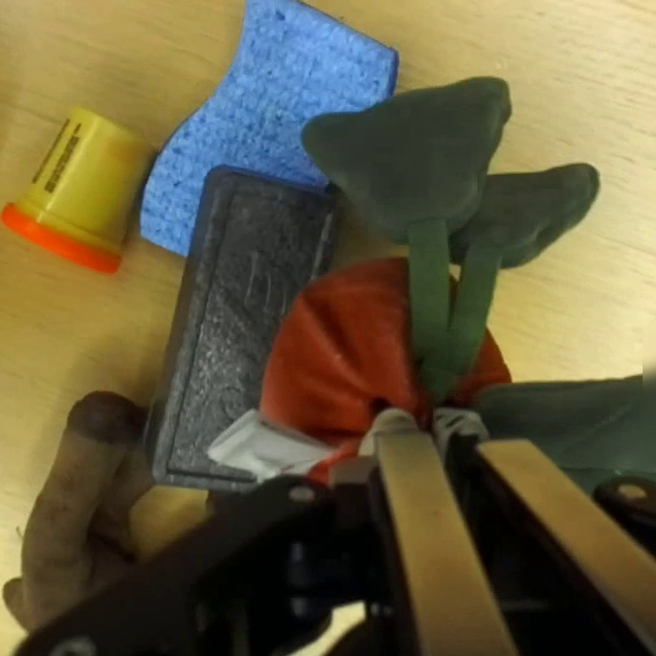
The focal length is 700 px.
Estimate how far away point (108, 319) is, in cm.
33.6
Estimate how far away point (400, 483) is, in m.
0.12
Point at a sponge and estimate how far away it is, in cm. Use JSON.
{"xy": [267, 104], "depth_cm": 26.3}
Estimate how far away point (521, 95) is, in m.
0.29
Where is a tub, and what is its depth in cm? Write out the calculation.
Position in the image: (90, 182)
Endpoints: (53, 252), (119, 125)
Apparent size = sqrt((119 - 53)^2 + (252 - 125)^2) = 143 px
Actual size ≈ 5.7 cm
Depth = focal length * actual size / apparent size = 700 * 5.7 / 143 = 27.9 cm
